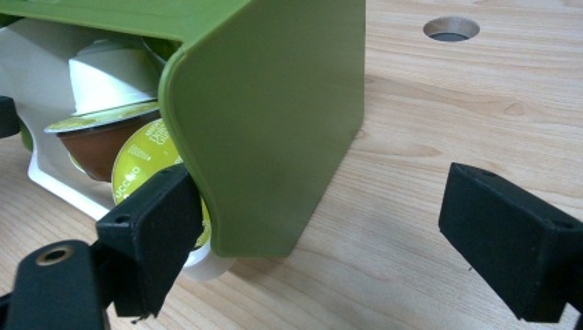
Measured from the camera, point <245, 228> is 5 inches away.
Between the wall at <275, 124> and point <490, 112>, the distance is 7 inches.
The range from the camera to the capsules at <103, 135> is 5 inches.
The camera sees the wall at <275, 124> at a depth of 5 inches.
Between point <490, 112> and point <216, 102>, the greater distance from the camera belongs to point <490, 112>.
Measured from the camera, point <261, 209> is 5 inches away.
